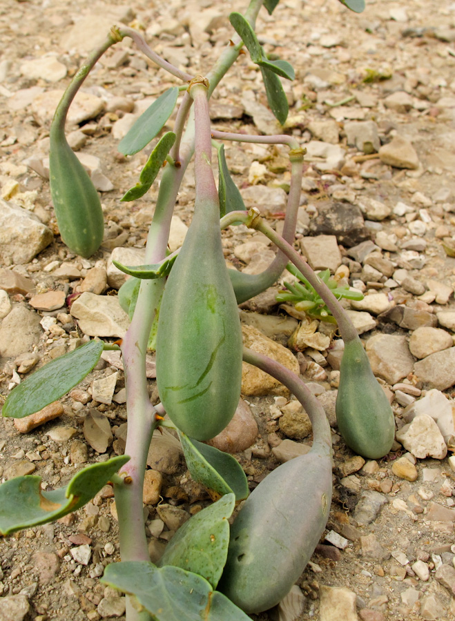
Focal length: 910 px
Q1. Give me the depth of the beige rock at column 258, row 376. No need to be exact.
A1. 30 centimeters

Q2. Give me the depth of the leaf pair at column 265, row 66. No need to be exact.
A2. 28 centimeters

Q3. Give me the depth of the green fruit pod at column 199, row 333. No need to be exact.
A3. 23 centimeters

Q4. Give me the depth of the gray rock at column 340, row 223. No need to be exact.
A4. 38 centimeters

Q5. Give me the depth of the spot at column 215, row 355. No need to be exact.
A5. 23 centimeters

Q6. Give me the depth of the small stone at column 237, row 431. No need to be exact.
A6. 29 centimeters

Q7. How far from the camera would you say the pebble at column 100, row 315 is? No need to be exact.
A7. 32 centimeters

